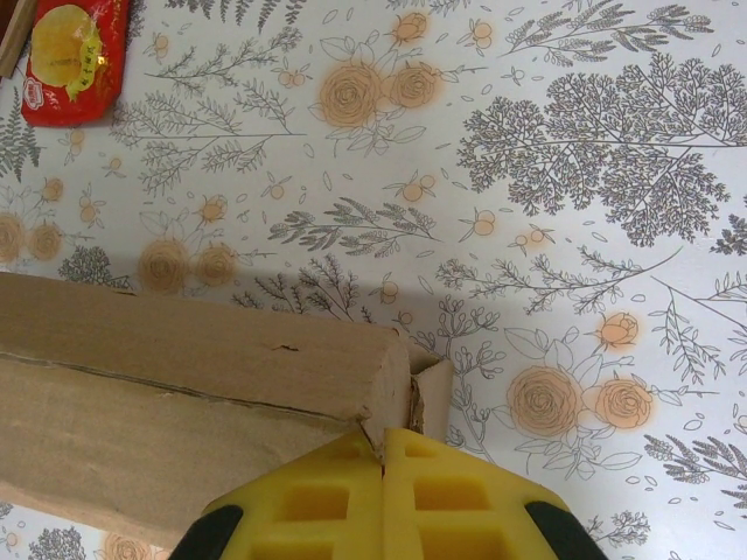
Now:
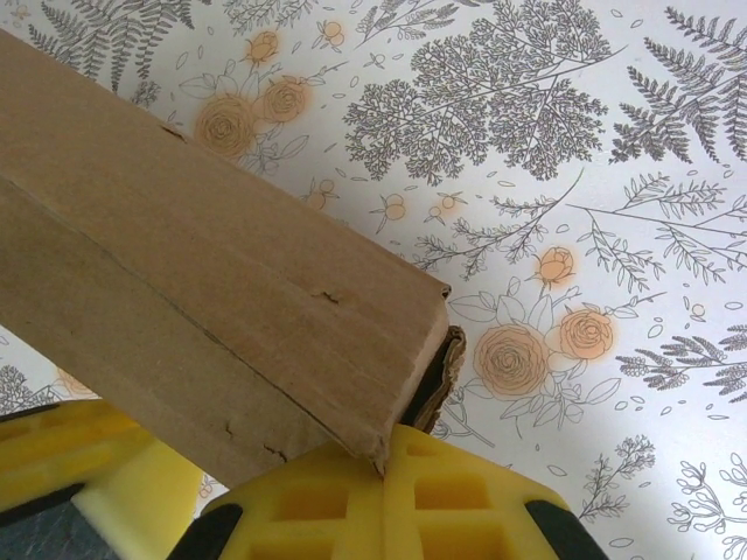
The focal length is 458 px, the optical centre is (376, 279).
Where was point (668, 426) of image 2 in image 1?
[671, 515]
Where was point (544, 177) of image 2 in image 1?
[639, 243]
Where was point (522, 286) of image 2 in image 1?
[579, 338]
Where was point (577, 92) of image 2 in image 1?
[704, 170]
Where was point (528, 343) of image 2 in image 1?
[565, 392]
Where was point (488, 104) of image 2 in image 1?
[610, 154]
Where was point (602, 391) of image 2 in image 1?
[620, 460]
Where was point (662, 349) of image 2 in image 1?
[693, 444]
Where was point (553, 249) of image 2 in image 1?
[622, 314]
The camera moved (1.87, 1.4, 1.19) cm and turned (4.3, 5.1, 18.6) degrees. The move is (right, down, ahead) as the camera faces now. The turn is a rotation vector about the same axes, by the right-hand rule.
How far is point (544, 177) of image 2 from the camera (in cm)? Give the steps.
Same point in image 1: (639, 243)
Lens distortion: small
With the camera's turn undone = (639, 243) rotated by (-4.3, -5.1, -18.6) degrees = (568, 206)
Shift in y = 206 − 177 = 29 px
Pixels from centre = 206 − 279 = -73 px
Depth = (focal length × move down − pixels from centre × move ahead) ÷ shift = (458 × 1.4 − (-73) × 1.19) ÷ 29 = (641.2 − (-86.87)) ÷ 29 = 728.07 ÷ 29 = 25.1 cm
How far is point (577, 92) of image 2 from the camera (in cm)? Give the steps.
Same point in image 1: (704, 170)
Lens distortion: small
With the camera's turn undone = (704, 170) rotated by (-4.3, -5.1, -18.6) degrees = (599, 125)
Shift in y = 125 − 92 = 33 px
Pixels from centre = 125 − 279 = -154 px
Depth = (focal length × move down − pixels from centre × move ahead) ÷ shift = (458 × 1.4 − (-154) × 1.19) ÷ 33 = (641.2 − (-183.26)) ÷ 33 = 824.46 ÷ 33 = 25.0 cm
